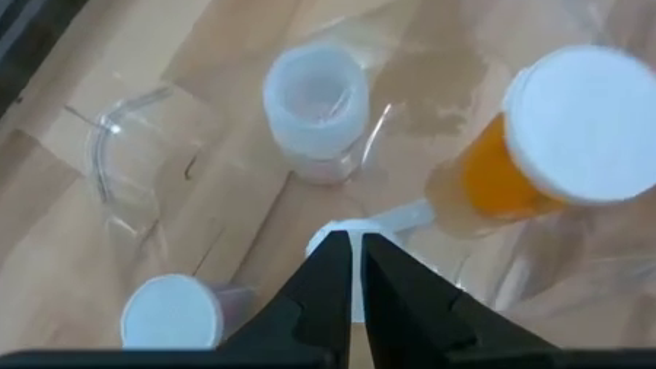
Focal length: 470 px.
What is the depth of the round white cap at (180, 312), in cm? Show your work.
True span ≈ 2.8 cm
Edges: (123, 312), (220, 312)
Apparent span = 220 - 123 = 97 px
Depth = focal length * true span / apparent span = 470 * 2.8 / 97 = 13.6 cm
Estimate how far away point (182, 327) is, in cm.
12.7
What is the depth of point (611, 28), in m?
0.21
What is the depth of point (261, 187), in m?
0.20
